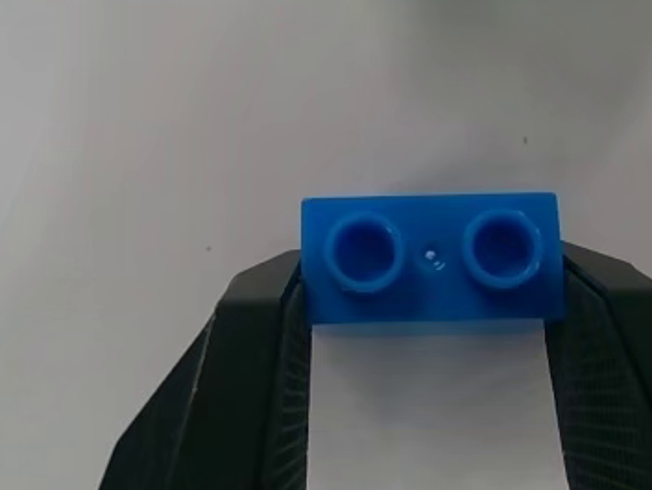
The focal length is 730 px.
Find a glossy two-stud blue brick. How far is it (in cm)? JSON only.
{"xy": [386, 257], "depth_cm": 9.1}
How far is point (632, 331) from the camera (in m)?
0.071
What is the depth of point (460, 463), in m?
0.096
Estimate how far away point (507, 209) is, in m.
0.089
